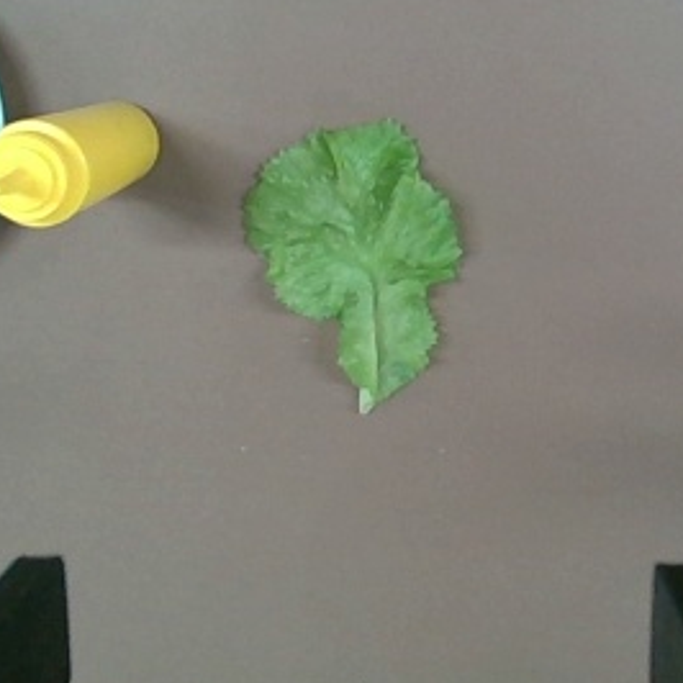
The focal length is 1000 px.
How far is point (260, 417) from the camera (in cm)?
60.6
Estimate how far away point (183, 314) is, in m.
0.59
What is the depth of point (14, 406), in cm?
60.2
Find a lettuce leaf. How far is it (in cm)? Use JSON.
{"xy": [358, 245], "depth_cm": 57.4}
